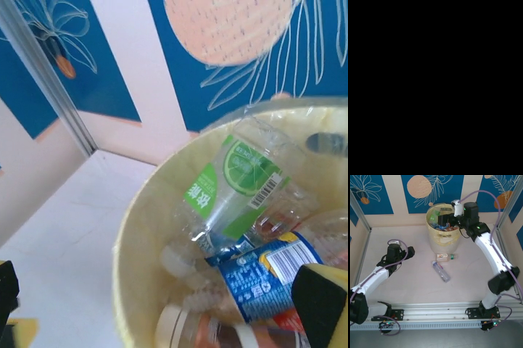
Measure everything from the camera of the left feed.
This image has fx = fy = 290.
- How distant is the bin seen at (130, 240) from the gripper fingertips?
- 15.0cm in a straight line.
